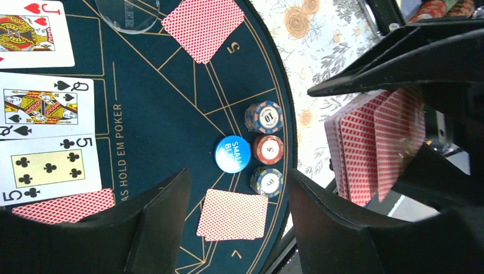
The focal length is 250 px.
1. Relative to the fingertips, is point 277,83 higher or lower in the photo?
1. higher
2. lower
1
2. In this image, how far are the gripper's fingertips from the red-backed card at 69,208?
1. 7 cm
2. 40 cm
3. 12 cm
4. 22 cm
4
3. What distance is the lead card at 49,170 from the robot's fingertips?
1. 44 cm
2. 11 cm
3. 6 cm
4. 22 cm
4
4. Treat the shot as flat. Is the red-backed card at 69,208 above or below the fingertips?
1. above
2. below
2
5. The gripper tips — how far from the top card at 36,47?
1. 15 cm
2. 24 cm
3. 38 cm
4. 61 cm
2
